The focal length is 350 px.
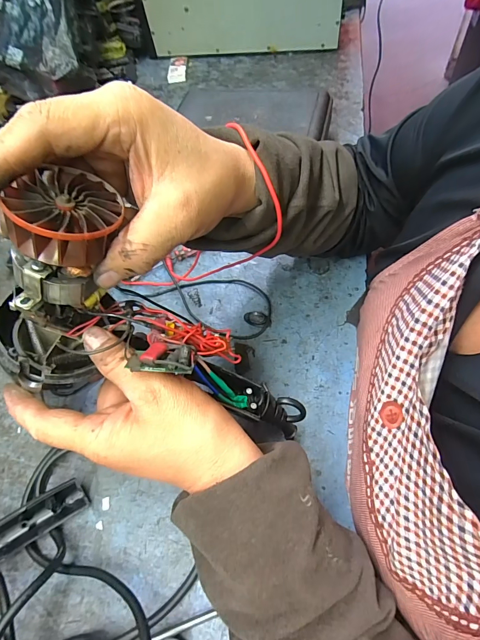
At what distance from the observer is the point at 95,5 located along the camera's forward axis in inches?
25.17

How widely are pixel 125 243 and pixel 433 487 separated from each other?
194 millimetres

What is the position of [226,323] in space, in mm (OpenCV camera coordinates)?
(-17, 4, 417)

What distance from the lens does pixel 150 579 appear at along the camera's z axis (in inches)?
11.74

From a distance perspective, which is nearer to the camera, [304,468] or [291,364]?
[304,468]

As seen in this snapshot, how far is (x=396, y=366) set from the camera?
0.741ft

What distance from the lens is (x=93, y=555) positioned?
0.311 metres

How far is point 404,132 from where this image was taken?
0.309 meters

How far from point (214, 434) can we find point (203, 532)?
0.056 m

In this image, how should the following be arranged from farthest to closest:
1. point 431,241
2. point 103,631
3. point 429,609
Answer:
point 103,631
point 431,241
point 429,609

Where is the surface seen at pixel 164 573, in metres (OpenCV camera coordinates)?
(-0.065, 0.218, 0.299)

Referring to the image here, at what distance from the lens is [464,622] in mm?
163

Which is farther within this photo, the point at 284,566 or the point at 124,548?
the point at 124,548

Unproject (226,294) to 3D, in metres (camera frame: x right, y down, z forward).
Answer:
(-0.018, -0.032, 0.437)

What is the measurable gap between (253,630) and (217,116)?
0.583 m

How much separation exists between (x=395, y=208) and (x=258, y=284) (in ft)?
0.576

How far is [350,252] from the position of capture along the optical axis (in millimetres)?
414

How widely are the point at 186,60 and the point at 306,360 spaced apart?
28.88 inches

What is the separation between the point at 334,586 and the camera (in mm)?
197

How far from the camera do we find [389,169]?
31.9 centimetres

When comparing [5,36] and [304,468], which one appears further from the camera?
[5,36]

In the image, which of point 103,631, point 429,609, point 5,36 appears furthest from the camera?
point 5,36

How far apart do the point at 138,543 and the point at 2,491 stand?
0.155 m
